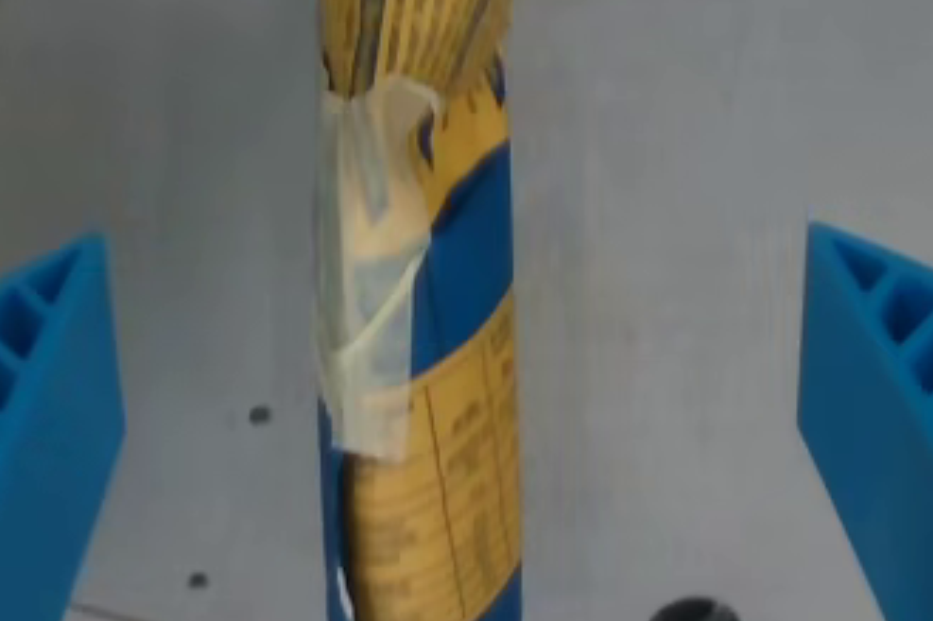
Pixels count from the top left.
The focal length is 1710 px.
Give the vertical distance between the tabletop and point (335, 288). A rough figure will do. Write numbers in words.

Thirty-six millimetres.

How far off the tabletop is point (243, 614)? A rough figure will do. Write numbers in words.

Zero millimetres.

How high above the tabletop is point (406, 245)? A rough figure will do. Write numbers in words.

Thirty-six millimetres.

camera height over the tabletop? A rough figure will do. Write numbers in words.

Two hundred fifty-two millimetres.

